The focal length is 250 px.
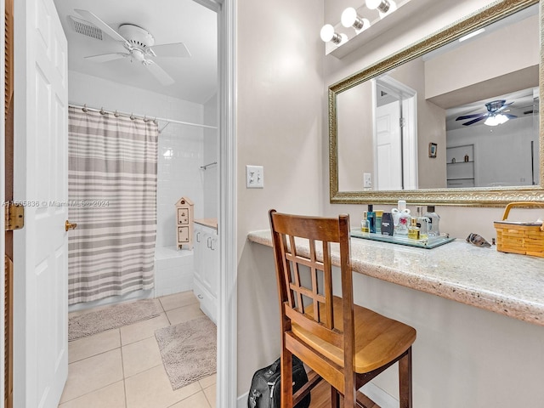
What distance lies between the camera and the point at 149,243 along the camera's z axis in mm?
2729

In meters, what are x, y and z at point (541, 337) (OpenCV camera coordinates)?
(0.89, 0.44, 0.81)

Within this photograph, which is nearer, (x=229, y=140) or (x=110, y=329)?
(x=229, y=140)

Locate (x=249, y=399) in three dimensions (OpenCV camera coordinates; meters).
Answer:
(-0.11, 0.94, 1.19)

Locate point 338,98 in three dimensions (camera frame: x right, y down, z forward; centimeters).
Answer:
(42, -66, 154)

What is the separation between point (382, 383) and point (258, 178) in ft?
4.13

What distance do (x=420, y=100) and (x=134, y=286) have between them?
116 inches

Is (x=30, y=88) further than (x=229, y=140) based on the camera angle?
No

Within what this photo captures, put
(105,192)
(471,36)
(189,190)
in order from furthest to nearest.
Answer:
(189,190) > (105,192) > (471,36)

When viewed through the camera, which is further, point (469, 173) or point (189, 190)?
point (189, 190)

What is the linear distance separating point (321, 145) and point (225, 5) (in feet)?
2.96

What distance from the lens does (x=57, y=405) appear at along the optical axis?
1.26 metres

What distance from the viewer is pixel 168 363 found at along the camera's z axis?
1.63 metres

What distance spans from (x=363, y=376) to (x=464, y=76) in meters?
1.22

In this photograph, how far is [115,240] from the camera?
2.60 meters

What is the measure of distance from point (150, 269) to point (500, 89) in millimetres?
3031

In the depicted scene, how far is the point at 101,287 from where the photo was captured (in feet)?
8.16

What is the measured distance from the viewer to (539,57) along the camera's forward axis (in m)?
0.87

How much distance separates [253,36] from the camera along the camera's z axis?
1306 millimetres

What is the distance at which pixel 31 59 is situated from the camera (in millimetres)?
837

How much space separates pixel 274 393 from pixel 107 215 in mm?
2378

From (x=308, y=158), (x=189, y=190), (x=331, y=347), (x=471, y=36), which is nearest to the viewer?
(x=331, y=347)

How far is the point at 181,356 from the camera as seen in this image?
169 cm
